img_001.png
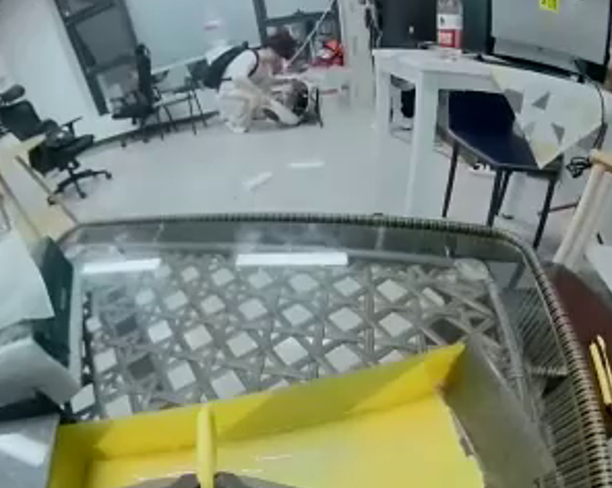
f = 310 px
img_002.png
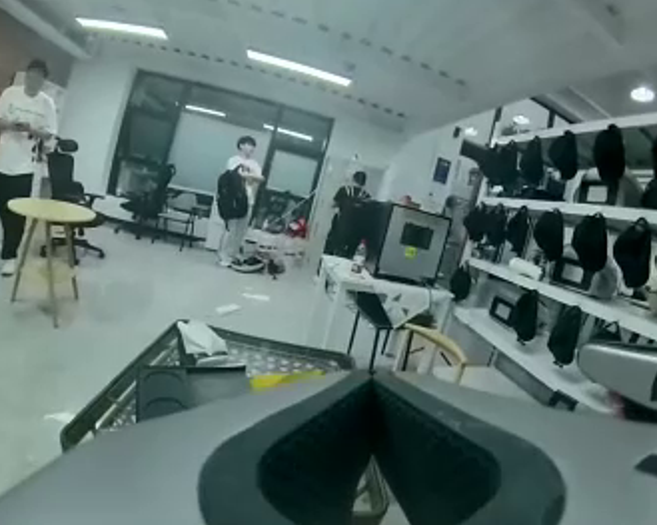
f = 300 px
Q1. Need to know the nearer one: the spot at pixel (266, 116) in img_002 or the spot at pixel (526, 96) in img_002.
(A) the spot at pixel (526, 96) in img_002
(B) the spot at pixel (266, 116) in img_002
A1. (A)

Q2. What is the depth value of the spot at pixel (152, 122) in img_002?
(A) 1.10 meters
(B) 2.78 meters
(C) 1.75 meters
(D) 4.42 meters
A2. (D)

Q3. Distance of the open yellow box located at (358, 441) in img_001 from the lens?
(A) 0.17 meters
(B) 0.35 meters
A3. (A)

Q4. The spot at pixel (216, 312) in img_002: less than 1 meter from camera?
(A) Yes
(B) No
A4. (B)

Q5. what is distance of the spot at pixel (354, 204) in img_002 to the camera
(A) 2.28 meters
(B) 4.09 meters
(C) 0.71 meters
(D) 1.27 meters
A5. (A)

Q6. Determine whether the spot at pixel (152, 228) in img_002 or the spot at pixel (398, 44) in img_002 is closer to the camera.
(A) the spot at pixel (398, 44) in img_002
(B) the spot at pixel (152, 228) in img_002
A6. (A)

